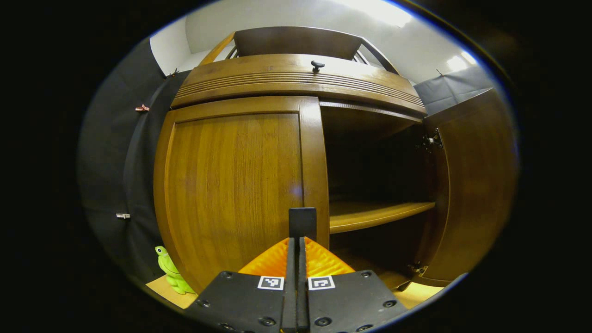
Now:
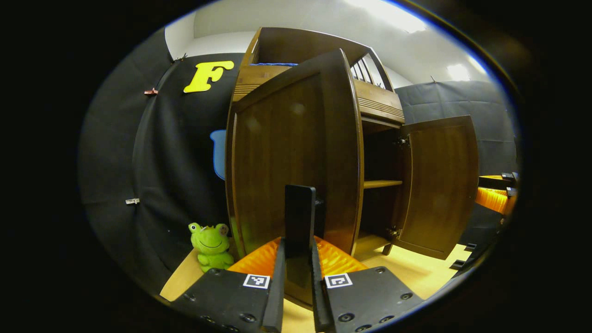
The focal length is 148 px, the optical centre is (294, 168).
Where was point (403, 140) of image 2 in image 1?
[431, 140]
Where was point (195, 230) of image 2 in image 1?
[161, 253]
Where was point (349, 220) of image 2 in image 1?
moved
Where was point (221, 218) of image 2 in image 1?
hidden
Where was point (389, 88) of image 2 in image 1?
[395, 73]
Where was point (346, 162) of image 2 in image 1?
moved
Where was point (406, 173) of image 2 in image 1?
[441, 189]
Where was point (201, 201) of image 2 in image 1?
hidden
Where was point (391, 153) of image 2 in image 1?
[415, 162]
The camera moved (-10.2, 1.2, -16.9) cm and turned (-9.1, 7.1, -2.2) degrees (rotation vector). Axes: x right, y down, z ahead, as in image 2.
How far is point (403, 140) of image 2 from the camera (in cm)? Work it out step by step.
Match in image 1: (431, 140)
Lens distortion: too large to triangulate
Depth by eye ≈ 40.7 cm
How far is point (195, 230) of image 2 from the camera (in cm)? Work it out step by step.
Match in image 1: (161, 253)
Lens distortion: too large to triangulate
Depth by eye ≈ 37.5 cm
